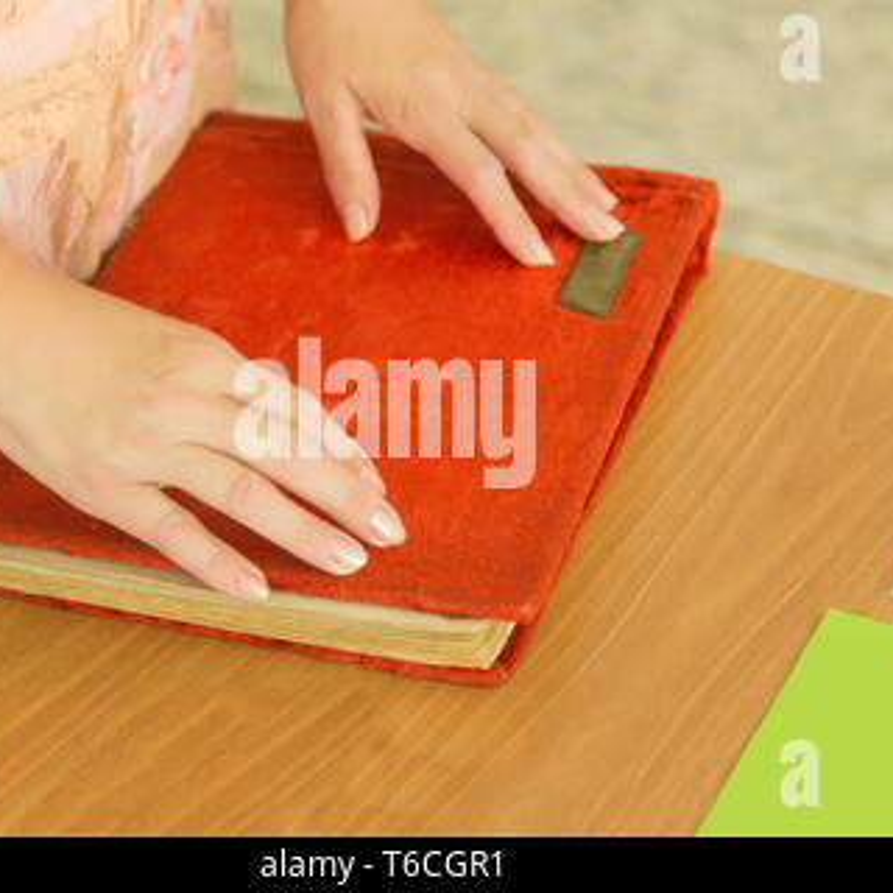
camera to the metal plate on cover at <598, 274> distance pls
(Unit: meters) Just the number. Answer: 0.957
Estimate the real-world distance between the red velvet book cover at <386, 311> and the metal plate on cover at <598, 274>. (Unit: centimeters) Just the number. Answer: 8.5
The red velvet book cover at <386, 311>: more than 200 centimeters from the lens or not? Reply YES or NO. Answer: NO
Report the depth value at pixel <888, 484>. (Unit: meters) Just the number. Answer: 0.919
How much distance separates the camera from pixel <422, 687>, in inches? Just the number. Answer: 34.2
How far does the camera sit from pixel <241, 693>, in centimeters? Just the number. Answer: 87.2
